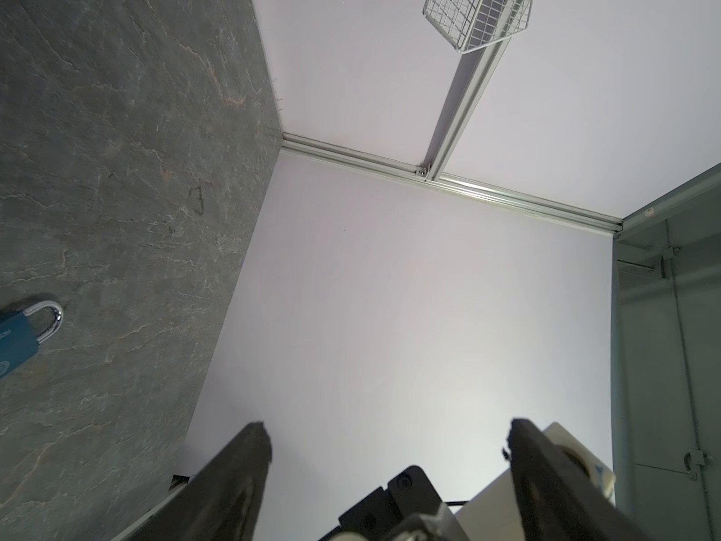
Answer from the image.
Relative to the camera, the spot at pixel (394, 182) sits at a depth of 81.2 centimeters.
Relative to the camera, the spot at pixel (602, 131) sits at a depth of 57.1 centimeters.
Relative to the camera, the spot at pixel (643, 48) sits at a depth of 42.6 centimeters.
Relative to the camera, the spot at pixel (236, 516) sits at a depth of 8.1 centimeters.
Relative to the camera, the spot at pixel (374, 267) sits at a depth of 74.8 centimeters.
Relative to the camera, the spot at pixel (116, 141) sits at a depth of 29.3 centimeters.
